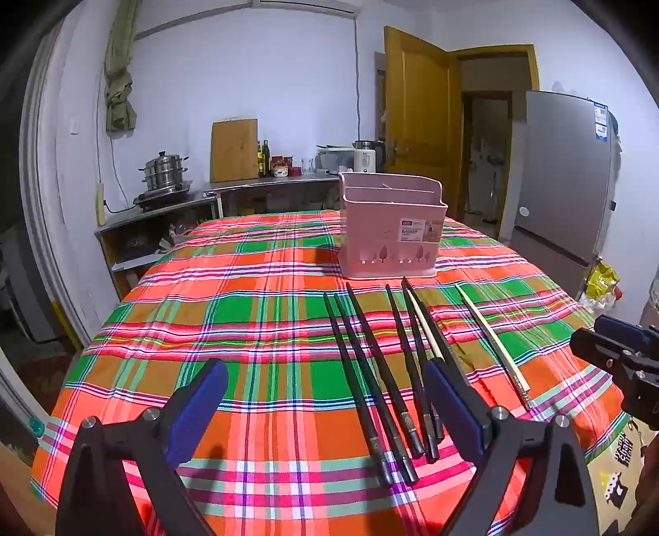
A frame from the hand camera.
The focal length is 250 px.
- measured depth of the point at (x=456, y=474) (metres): 0.122
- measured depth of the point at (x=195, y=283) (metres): 0.335
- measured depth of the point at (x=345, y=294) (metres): 0.322
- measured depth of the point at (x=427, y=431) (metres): 0.154
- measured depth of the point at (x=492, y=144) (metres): 2.729
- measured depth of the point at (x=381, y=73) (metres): 1.523
